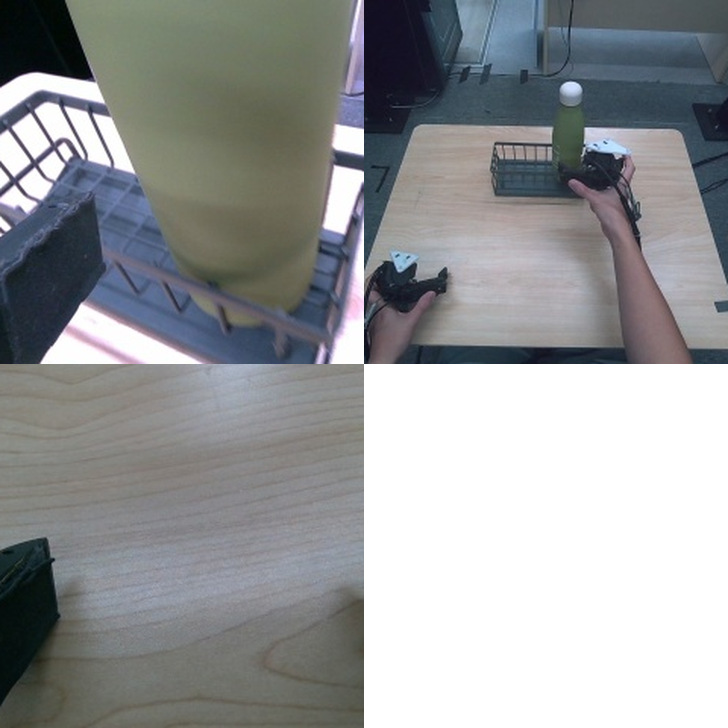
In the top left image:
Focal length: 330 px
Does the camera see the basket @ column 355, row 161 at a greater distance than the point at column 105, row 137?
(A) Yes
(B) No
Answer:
(B)
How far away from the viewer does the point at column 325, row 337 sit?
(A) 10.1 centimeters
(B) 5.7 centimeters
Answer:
(A)
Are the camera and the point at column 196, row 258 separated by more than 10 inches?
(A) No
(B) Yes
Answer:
(A)
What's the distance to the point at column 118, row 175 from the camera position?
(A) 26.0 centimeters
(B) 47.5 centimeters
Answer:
(A)
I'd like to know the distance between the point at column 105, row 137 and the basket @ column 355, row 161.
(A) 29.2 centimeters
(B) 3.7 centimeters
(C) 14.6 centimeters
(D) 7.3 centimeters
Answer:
(A)
